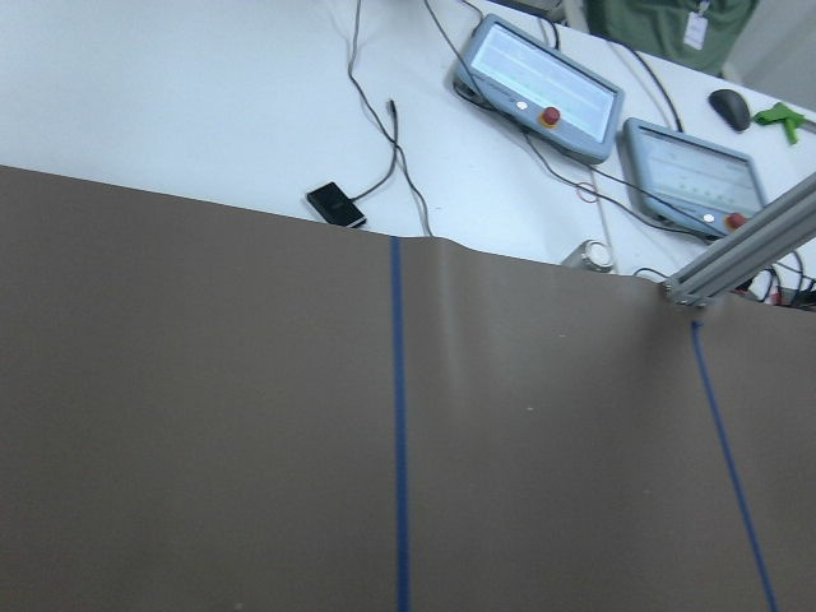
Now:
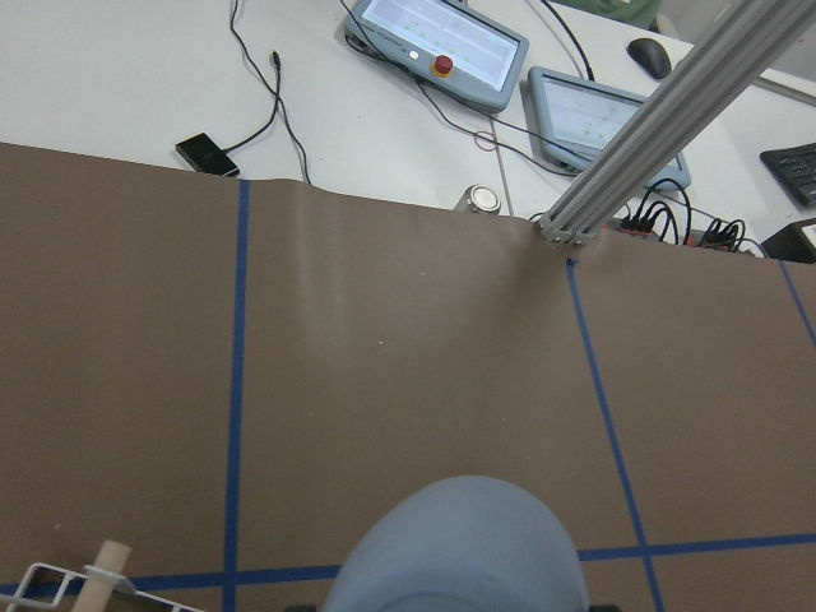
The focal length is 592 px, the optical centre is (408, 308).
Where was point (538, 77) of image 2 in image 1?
[635, 128]
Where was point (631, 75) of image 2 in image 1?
[715, 127]
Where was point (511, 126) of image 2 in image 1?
[609, 177]
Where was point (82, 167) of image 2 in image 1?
[247, 223]
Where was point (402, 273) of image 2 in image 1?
[543, 335]
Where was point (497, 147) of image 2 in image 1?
[598, 198]
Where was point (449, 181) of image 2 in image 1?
[557, 233]
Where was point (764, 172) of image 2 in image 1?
out of view
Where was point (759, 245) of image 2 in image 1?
out of view
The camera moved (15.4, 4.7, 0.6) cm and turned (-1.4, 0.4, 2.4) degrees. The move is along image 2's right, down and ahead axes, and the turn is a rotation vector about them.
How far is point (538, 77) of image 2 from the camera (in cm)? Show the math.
Same point in image 1: (635, 128)
Lens distortion: small
With the camera's turn undone = (635, 128) rotated by (1.4, -0.4, -2.4) degrees = (624, 103)
Parallax in x = 624 - 538 = 86 px
Pixels from centre = 624 - 408 = 216 px
Depth = (focal length * move right - pixels from centre * move ahead) / parallax = (592 * 15.4 - 216 * 0.6) / 86 = (9116.8 - 129.6) / 86 = 8987.2 / 86 = 104.5 cm
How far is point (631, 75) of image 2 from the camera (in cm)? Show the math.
Same point in image 1: (715, 127)
Lens distortion: small
With the camera's turn undone = (715, 127) rotated by (1.4, -0.4, -2.4) degrees = (704, 99)
Parallax in x = 704 - 631 = 73 px
Pixels from centre = 704 - 408 = 296 px
Depth = (focal length * move right - pixels from centre * move ahead) / parallax = (592 * 15.4 - 296 * 0.6) / 73 = (9116.8 - 177.6) / 73 = 8939.2 / 73 = 122.5 cm
